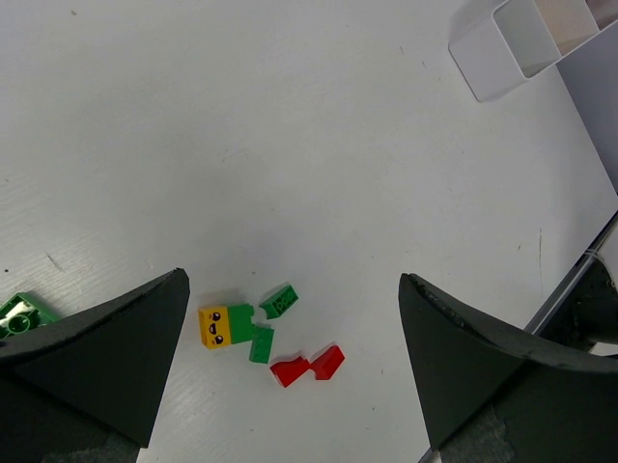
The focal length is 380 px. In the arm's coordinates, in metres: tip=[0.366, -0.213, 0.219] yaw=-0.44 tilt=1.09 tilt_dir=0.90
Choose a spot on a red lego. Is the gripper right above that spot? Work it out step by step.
Red lego: pixel (324, 366)
Going straight down, the gripper lands at: (206, 286)
Gap right in the image ≈ 0.113 m
Gap up in the image ≈ -0.073 m
Image right, in the arm's axes = (cos(yaw), sin(yaw)) = (cos(-0.44), sin(-0.44)) = (0.905, -0.426)
Image up, in the arm's axes = (-sin(yaw), cos(yaw)) = (0.426, 0.905)
Move = gap right × image right + gap up × image up = 0.113 × (0.905, -0.426) + (-0.073) × (0.426, 0.905) = (0.071, -0.114) m
New position = tip + move = (0.366, -0.213) + (0.071, -0.114) = (0.437, -0.327) m
Distance to move = √(0.071² + (-0.114)²) = 0.134 m
Lined up (within 0.02 m)? 0.134 ≥ 0.02, so no
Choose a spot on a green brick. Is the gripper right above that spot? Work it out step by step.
Green brick: pixel (263, 338)
Going straight down, the gripper lands at: (206, 286)
Gap right in the image ≈ 0.052 m
Gap up in the image ≈ -0.045 m
Image right, in the arm's axes = (cos(yaw), sin(yaw)) = (cos(-0.44), sin(-0.44)) = (0.905, -0.426)
Image up, in the arm's axes = (-sin(yaw), cos(yaw)) = (0.426, 0.905)
Move = gap right × image right + gap up × image up = 0.052 × (0.905, -0.426) + (-0.045) × (0.426, 0.905) = (0.028, -0.063) m
New position = tip + move = (0.366, -0.213) + (0.028, -0.063) = (0.394, -0.276) m
Distance to move = √(0.028² + (-0.063)²) = 0.069 m
Lined up (within 0.02 m)? 0.069 ≥ 0.02, so no
